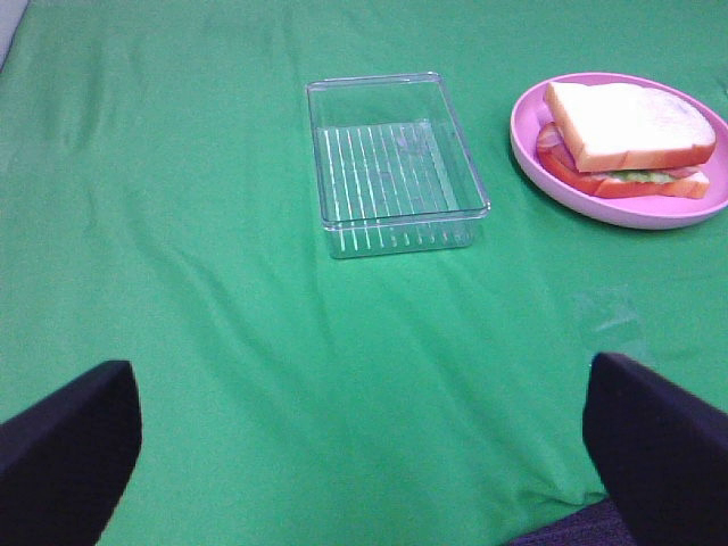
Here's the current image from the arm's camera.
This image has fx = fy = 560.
The sideways correction needed to align the end effector with the sandwich is 22.5 centimetres to the right.
The axial distance from the jaws to the sandwich is 38.0 centimetres.
